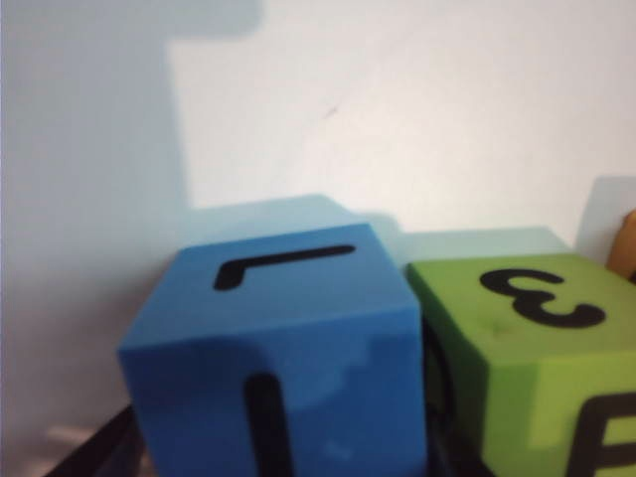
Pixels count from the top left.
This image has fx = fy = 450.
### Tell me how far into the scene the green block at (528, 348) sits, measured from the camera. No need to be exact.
83 mm

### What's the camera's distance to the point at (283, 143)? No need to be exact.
114 mm

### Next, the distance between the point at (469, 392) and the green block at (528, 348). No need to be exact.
14 mm

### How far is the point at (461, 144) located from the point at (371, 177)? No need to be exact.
25 mm

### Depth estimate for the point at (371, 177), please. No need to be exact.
119 mm

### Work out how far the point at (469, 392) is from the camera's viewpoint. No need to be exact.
88 mm

